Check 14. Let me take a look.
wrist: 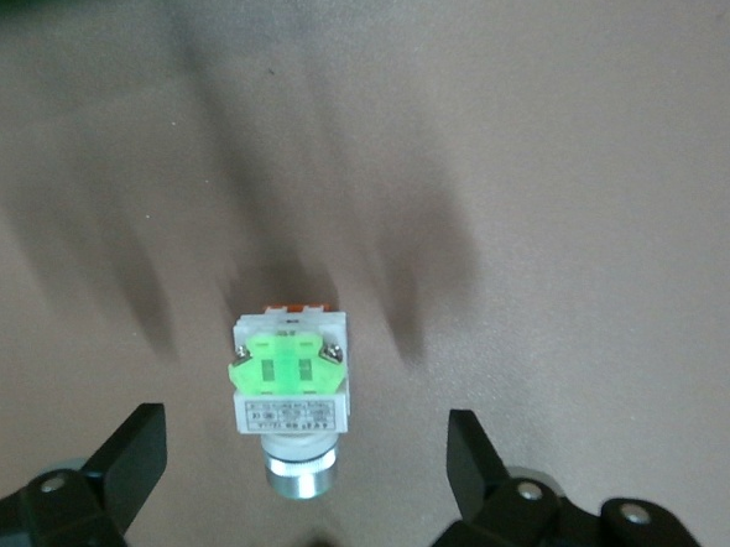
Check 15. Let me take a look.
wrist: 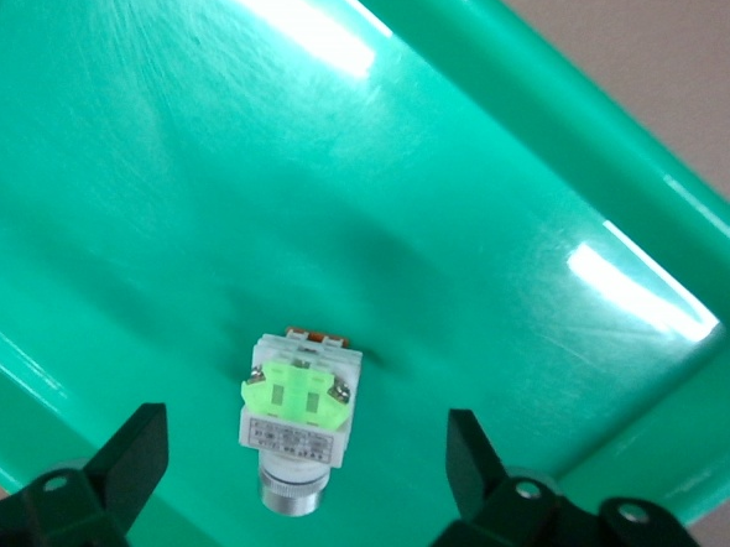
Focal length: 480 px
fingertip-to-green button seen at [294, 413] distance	1.0 centimetres
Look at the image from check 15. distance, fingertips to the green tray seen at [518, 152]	11.9 centimetres
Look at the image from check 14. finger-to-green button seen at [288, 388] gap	2.3 centimetres
